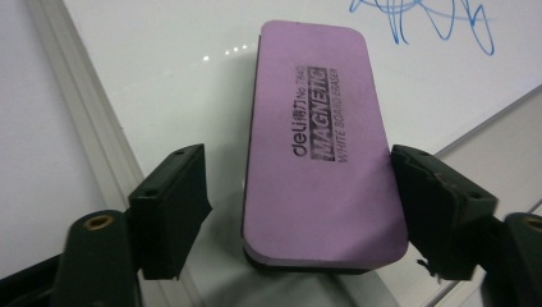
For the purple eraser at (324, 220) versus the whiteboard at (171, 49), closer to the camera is the purple eraser.
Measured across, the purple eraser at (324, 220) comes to 4.8 centimeters.
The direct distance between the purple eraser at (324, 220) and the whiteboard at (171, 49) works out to 13.0 centimeters.
